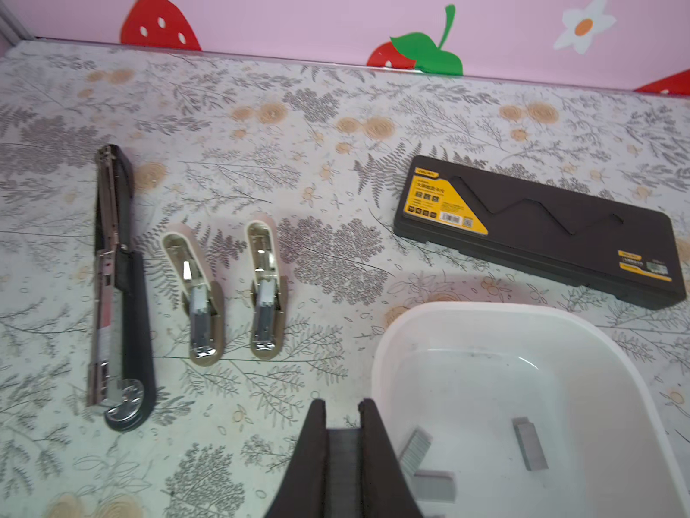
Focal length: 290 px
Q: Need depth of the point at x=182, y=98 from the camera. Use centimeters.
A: 41.1 cm.
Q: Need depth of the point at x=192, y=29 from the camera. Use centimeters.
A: 46.9 cm.
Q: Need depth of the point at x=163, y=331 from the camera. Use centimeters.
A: 26.4 cm.
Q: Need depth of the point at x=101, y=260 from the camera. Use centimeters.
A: 26.8 cm.
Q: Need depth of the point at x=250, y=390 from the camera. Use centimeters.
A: 24.0 cm.
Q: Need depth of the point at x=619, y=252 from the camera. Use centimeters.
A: 25.9 cm.
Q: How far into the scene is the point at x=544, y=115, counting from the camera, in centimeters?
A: 37.6 cm.
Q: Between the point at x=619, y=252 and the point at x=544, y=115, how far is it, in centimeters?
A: 20.7 cm.
